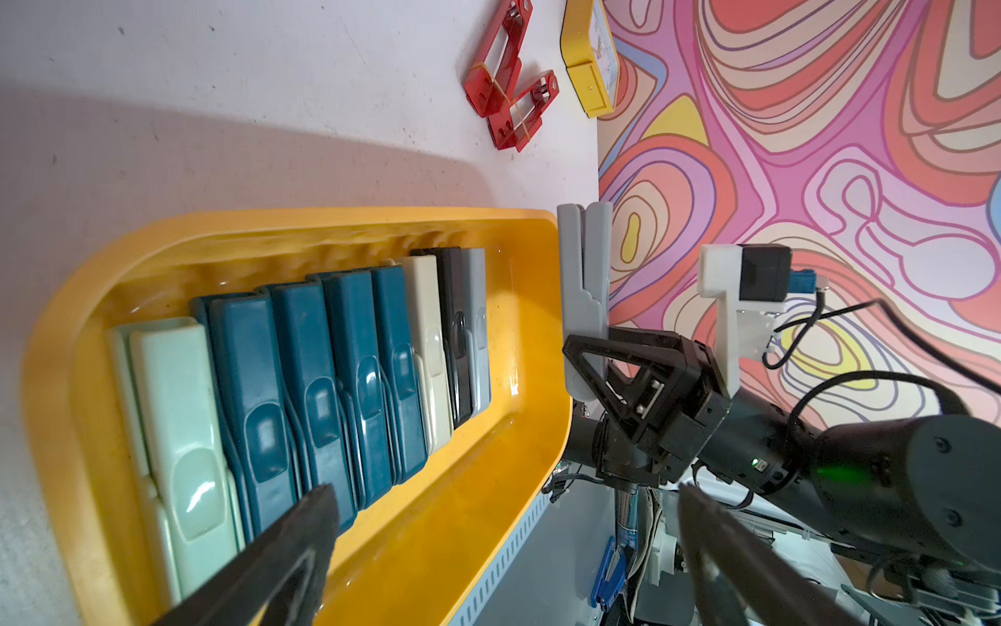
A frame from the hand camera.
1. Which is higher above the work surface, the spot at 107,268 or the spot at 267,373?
spot at 107,268
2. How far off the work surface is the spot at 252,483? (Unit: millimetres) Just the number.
33
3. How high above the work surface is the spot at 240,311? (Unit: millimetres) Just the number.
34
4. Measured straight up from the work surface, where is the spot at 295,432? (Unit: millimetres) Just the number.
30
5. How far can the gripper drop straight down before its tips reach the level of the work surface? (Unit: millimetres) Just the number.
165
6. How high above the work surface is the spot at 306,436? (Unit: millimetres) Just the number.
33
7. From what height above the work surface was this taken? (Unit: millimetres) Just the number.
215
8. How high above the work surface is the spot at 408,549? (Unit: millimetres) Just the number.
19
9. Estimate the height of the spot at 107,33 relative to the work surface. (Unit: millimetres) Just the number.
0
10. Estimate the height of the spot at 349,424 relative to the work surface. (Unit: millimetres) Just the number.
32
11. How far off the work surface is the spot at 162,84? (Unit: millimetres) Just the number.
0
